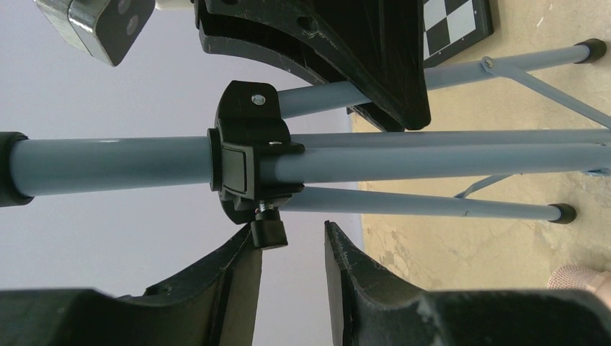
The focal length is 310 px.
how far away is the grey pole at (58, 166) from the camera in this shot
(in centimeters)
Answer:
The camera is 10.0 centimeters from the grey pole at (58, 166).
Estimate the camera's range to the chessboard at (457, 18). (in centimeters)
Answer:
About 36.8 centimeters.
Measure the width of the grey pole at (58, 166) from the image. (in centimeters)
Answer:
I'd put it at 1.8 centimeters.
